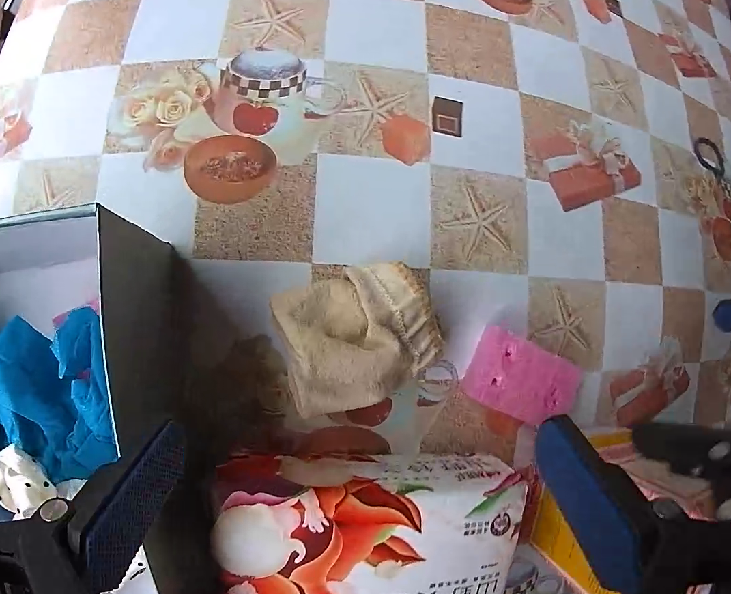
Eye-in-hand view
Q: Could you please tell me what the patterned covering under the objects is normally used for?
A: Covering and protecting a table
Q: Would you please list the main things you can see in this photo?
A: There is a beige fabric item, a pink sponge-like block, a dark-sided open box with blue cloth inside, a package with a baby picture, and a patterned tablecloth, along with the gripper's jaws.
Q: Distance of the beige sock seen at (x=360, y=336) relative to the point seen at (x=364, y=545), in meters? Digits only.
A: 0.093
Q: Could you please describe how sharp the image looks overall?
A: The image is a little soft and grainy, but the main objects are still easy to make out.
